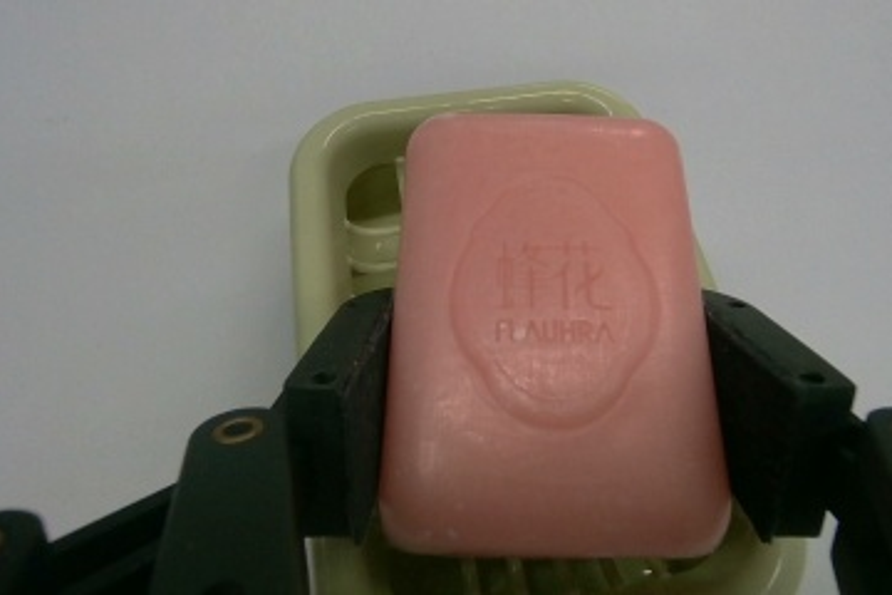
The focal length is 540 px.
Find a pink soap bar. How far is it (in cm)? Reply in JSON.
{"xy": [553, 454], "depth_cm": 6.7}
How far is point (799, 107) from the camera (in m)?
0.175
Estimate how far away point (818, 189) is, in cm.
16.1
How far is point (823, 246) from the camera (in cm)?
15.3
